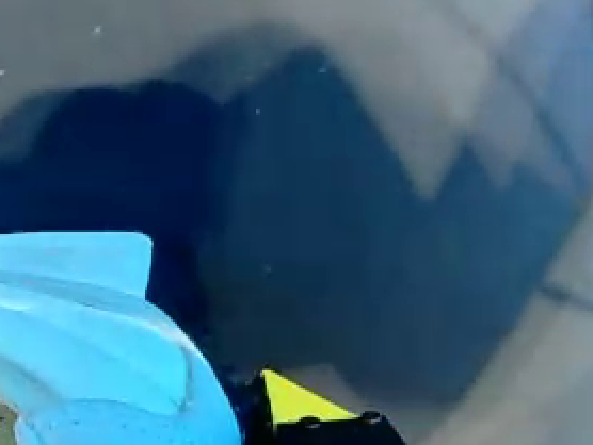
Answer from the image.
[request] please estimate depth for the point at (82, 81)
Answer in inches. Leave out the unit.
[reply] 5.0
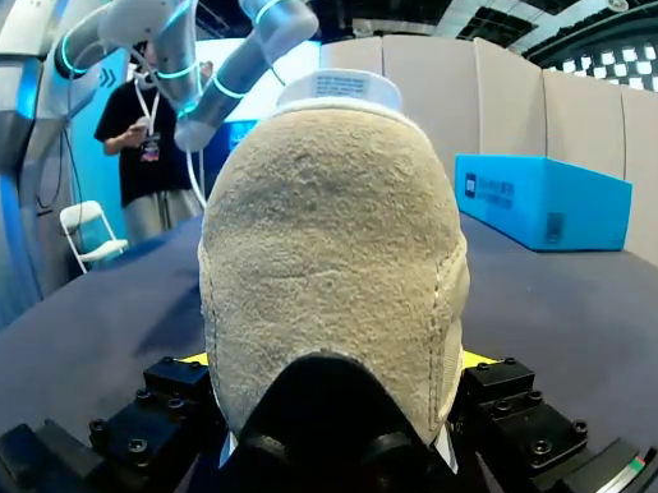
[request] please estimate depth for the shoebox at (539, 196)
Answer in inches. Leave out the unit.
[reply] 11.7
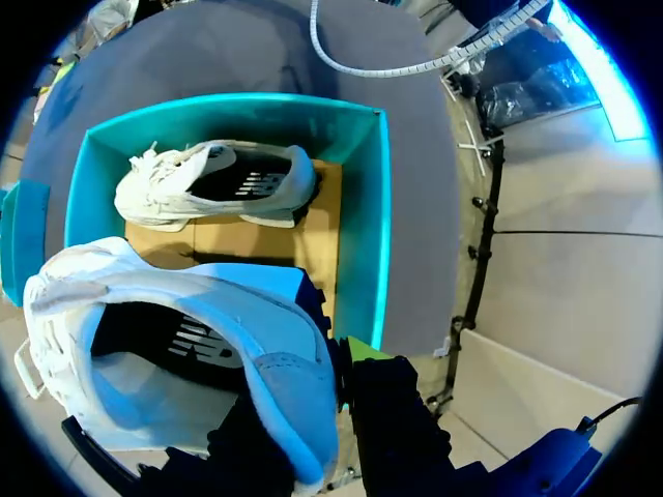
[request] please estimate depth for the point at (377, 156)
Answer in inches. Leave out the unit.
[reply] 7.4
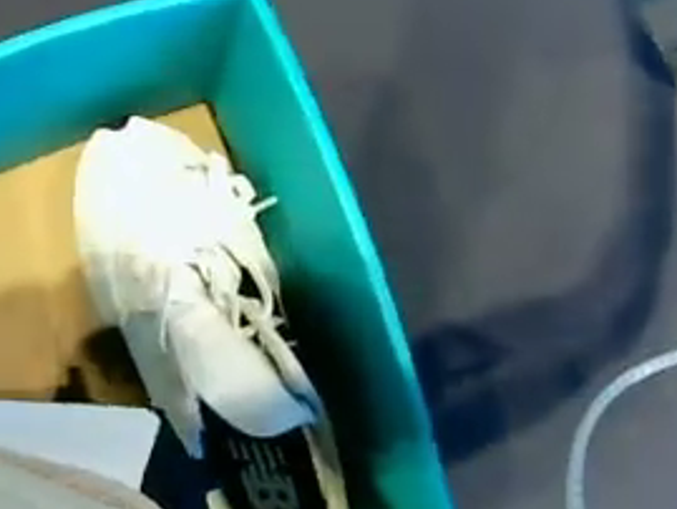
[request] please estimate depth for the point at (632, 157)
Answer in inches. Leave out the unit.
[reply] 21.5
